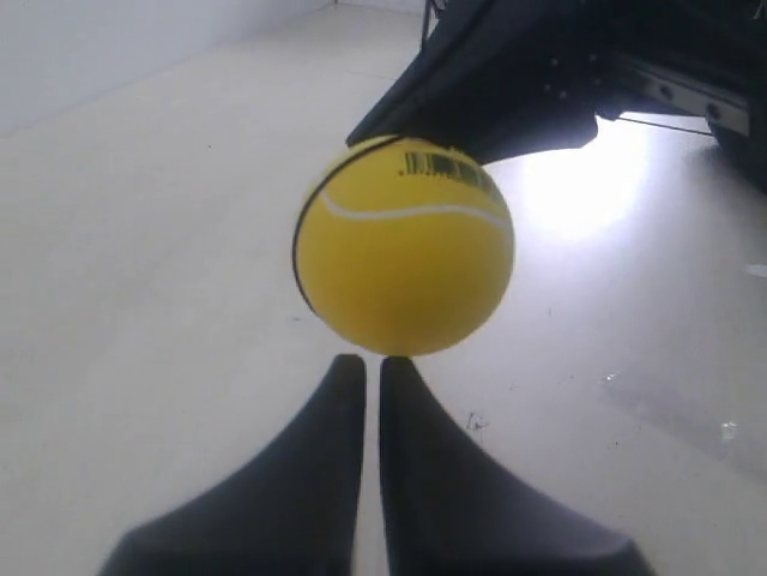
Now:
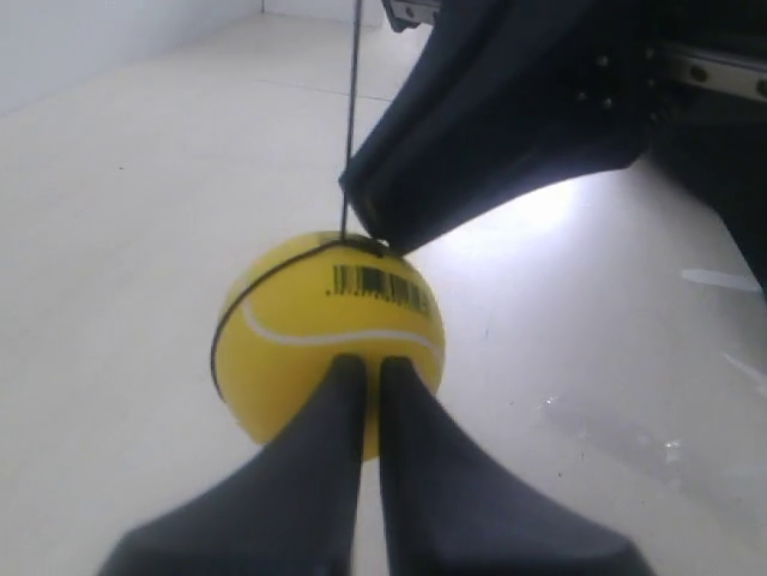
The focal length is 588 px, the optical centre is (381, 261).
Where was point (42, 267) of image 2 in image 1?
[144, 229]
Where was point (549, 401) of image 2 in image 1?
[609, 377]
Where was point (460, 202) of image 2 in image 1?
moved
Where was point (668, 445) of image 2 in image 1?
[724, 425]
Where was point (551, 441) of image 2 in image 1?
[610, 412]
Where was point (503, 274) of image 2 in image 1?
[567, 259]
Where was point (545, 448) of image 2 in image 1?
[604, 418]
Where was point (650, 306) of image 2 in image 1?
[713, 298]
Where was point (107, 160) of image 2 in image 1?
[196, 138]
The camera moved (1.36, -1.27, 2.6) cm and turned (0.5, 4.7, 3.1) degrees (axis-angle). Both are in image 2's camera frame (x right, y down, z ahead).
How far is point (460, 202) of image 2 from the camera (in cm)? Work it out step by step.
Same point in image 1: it moved, so can't triangulate
Depth by eye: about 13.6 cm
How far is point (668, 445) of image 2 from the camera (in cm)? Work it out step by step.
Same point in image 1: (724, 425)
Lens distortion: small
Without the rotation = (724, 425) rotated by (-0.5, -4.7, -3.1) degrees = (671, 407)
Disparity in y = 407 - 445 = -38 px
Pixels from centre = 407 - 261 = 146 px
Depth = (focal length * move down - pixels from centre * move ahead) / disparity = (588 * (-1.27) - 146 * 2.6) / (-38) = (-746.76 - 379.6) / (-38) = -1126.36 / (-38) = 29.6 cm
